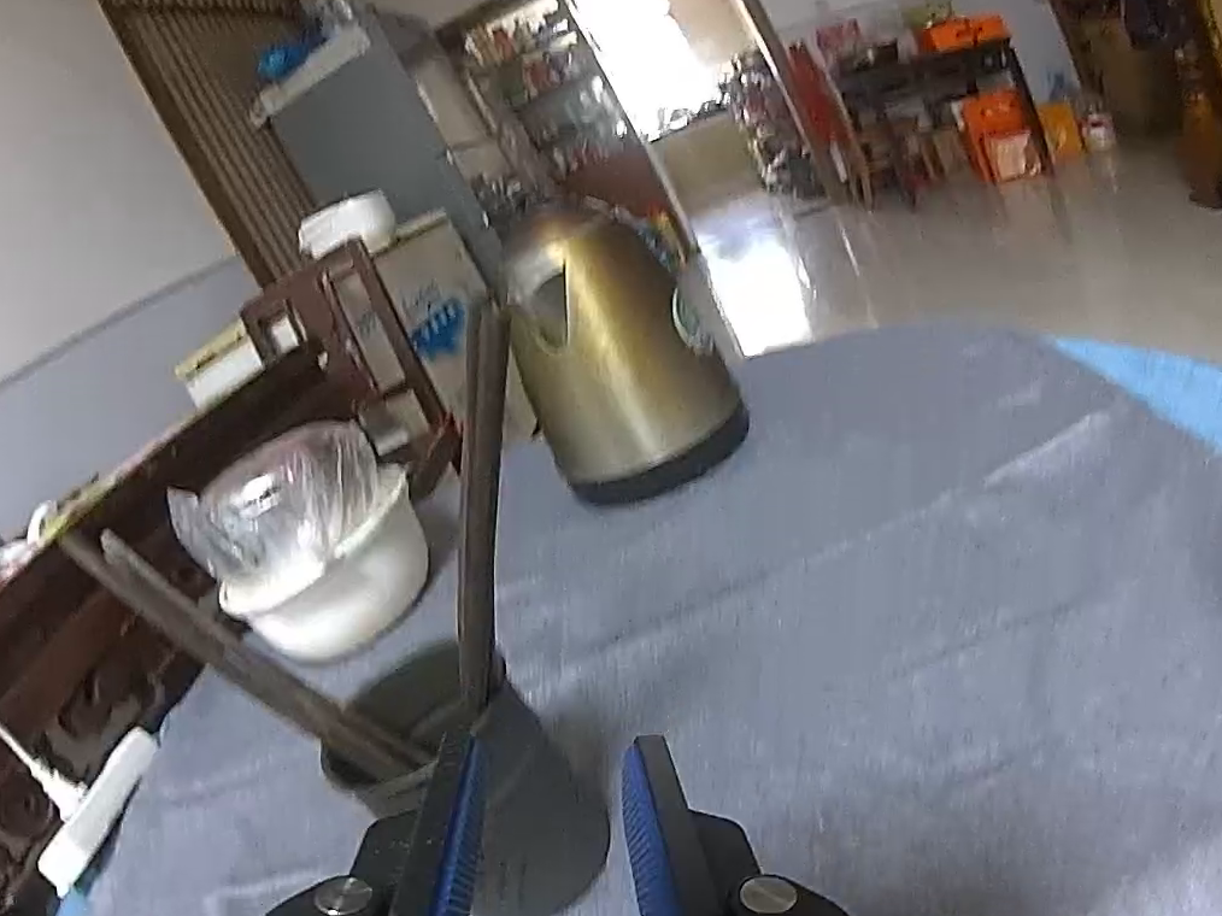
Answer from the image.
To tow the cloth at x=985, y=643 toward the nearer side edge of the picture, do you pull it left?
A: yes
B: no
B
Measuring sideways from the cloth at x=985, y=643, which edge of the frame, left or right, could a ruler reach only in the longest distance?
A: right
B: left
B
